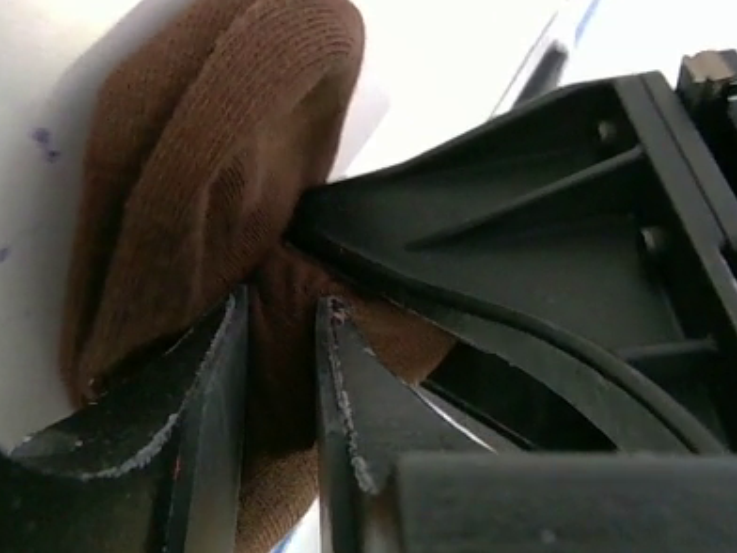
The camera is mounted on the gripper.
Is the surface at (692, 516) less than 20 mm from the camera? no
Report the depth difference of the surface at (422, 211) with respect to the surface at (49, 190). about 58 mm
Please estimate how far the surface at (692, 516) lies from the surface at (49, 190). about 91 mm
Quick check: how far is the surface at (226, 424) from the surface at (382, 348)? about 50 mm
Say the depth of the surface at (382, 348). about 155 mm
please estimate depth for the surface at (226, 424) about 112 mm
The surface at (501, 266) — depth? about 143 mm
